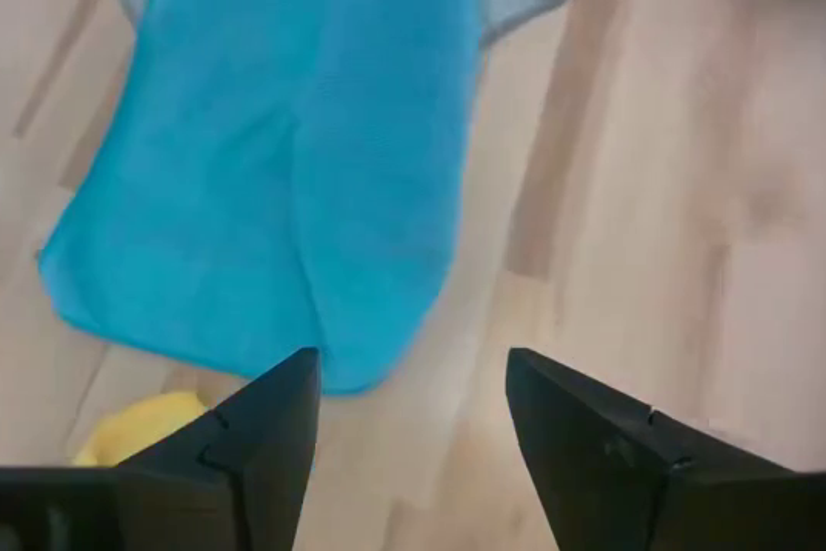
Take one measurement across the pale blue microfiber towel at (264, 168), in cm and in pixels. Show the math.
Real size ≈ 25.1 cm
Opposite edges: (107, 136), (457, 207)
Apparent size = sqrt((457 - 107)^2 + (207 - 136)^2) = 357 px
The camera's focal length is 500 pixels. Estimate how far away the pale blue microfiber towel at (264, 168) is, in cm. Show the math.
Distance from the camera = focal length * real size / apparent size = 500 * 25.1 / 357 = 35.2 cm
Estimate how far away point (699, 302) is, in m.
0.298
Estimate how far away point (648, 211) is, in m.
0.315
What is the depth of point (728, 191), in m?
0.315
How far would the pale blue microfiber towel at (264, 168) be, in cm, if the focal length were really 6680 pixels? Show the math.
Distance from the camera = focal length * real size / apparent size = 6680 * 25.1 / 357 = 469.7 cm
